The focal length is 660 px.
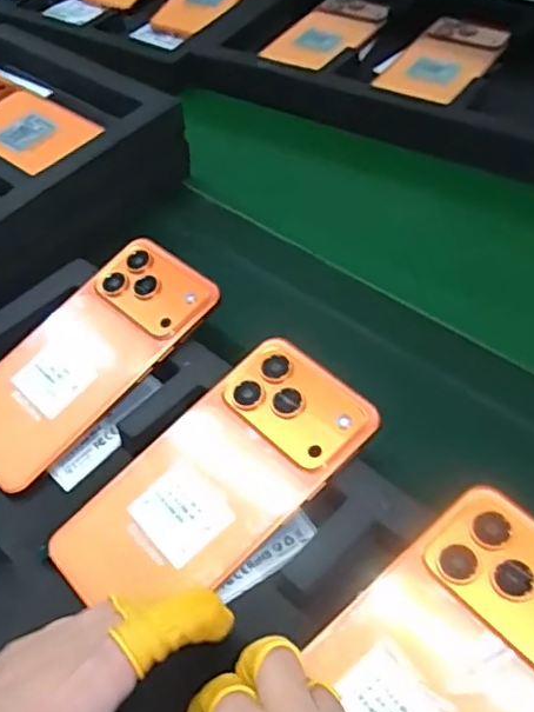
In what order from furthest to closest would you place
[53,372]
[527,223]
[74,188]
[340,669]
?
[527,223]
[74,188]
[53,372]
[340,669]

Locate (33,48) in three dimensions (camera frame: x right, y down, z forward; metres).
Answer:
(-0.199, -0.256, 0.541)

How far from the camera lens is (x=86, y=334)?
1.242ft

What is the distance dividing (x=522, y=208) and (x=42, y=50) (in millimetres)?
412

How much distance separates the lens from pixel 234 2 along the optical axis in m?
0.697

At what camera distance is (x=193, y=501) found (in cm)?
31.5

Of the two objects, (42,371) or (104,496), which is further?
(42,371)

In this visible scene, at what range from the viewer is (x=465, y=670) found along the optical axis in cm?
26.5

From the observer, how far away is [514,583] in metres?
0.280

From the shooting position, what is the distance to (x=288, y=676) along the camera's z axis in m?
0.238

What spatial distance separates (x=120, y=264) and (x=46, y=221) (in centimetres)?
7.1

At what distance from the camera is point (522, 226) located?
1.871 ft

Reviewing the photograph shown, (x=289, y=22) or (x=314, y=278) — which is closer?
(x=314, y=278)

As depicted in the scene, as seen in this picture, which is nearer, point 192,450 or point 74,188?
point 192,450

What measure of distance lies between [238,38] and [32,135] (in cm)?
25.6

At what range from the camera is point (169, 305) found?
0.378m

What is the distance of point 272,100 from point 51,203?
26.4cm

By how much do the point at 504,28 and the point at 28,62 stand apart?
424 mm

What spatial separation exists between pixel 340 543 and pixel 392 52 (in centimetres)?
51.0

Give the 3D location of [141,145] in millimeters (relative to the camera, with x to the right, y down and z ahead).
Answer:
(-91, -147, 463)

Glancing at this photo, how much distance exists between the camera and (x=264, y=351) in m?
0.354

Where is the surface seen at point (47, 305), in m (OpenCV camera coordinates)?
(-0.139, -0.031, 0.398)

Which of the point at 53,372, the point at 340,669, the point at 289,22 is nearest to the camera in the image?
the point at 340,669
